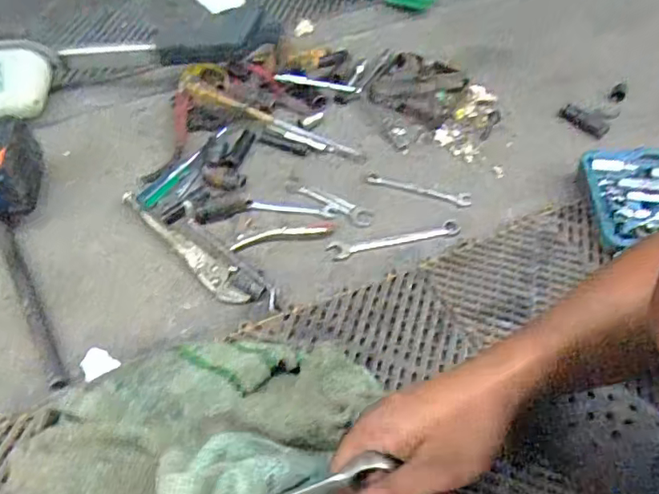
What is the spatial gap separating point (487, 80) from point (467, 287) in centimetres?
40.5

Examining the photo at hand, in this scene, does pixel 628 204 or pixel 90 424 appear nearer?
pixel 90 424

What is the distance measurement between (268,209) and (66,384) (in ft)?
1.112

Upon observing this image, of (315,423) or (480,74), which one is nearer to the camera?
(315,423)

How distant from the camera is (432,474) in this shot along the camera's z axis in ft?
0.978

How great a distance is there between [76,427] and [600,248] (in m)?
0.642

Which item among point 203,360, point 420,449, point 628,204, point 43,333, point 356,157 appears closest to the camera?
point 420,449

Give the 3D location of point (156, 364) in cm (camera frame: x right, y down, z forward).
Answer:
(-16.7, 11.3, 49.4)

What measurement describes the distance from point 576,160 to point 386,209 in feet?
1.040

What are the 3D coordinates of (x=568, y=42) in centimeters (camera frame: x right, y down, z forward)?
(41.0, -35.0, 102.3)

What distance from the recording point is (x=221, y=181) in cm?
73.9

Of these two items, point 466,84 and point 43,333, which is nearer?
point 43,333

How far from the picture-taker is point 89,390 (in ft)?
1.492

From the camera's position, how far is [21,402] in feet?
1.730

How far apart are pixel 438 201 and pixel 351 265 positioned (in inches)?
6.58

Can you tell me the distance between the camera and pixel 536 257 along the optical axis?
28.02 inches

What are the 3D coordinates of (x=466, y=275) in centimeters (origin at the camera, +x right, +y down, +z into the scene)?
(16.6, 3.8, 68.3)

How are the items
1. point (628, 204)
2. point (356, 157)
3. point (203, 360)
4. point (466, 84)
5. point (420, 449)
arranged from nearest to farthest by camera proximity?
point (420, 449) → point (203, 360) → point (628, 204) → point (356, 157) → point (466, 84)

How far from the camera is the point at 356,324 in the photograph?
626mm

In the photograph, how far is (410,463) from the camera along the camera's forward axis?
30.3cm

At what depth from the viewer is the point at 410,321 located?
63.7cm

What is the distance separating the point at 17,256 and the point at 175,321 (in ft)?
0.718

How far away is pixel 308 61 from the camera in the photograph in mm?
870
